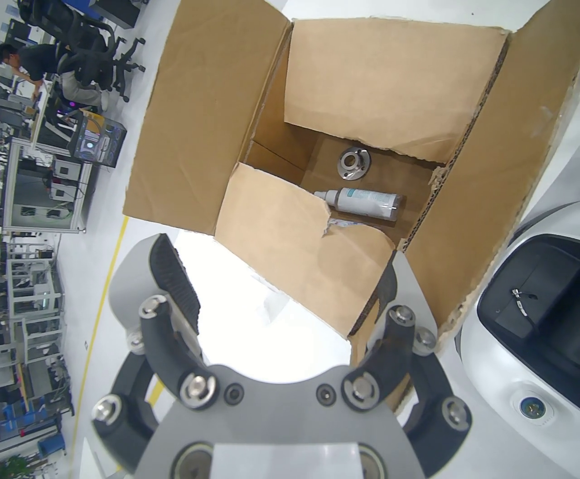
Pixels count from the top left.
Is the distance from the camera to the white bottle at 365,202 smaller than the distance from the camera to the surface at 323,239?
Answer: No.
